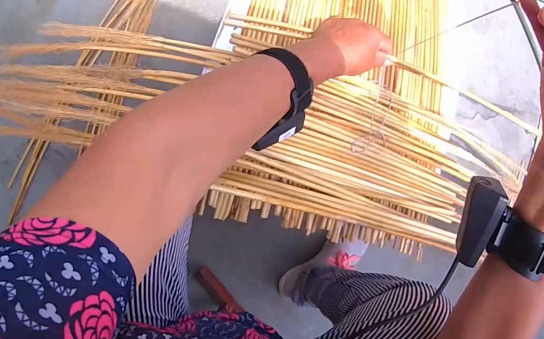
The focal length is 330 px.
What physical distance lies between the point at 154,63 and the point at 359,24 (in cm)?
50.6

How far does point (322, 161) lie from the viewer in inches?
18.80

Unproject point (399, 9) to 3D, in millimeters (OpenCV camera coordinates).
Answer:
(234, -290, 509)

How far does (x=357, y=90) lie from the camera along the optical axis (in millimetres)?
469

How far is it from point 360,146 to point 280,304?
462mm

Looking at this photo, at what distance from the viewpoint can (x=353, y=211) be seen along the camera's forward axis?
1.537 feet

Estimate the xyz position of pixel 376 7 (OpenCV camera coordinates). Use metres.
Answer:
(0.186, -0.282, 0.499)

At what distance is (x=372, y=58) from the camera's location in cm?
35.7

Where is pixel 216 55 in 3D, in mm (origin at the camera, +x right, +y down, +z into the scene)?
(-77, -174, 468)

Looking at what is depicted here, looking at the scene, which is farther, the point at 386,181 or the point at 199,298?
the point at 199,298

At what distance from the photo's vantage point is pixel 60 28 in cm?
44.8

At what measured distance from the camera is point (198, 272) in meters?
0.693

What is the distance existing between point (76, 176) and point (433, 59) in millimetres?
584

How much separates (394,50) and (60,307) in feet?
1.845

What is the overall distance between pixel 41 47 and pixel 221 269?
60.9 cm

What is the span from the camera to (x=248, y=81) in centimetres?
24.4

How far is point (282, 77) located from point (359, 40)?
0.414ft

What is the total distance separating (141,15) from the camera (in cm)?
66.0

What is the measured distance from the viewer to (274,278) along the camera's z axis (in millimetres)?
741
